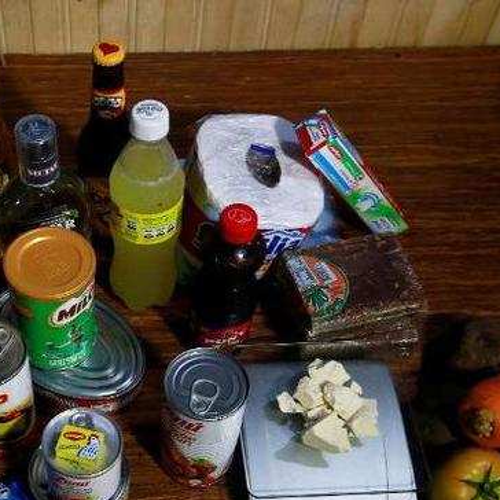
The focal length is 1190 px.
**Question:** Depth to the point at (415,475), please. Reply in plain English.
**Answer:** Roughly 43.0 inches from the viewpoint.

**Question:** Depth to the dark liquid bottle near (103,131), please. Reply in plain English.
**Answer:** Roughly 47.0 inches from the viewpoint.

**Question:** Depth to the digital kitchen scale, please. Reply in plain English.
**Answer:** Roughly 42.2 inches from the viewpoint.

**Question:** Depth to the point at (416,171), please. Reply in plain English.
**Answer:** Roughly 51.7 inches from the viewpoint.

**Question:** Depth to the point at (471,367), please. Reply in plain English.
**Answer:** Roughly 44.6 inches from the viewpoint.

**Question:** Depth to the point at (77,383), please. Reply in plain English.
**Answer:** Roughly 44.5 inches from the viewpoint.

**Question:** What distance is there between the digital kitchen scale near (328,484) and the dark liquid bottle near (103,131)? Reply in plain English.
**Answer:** Approximately 16.3 inches.

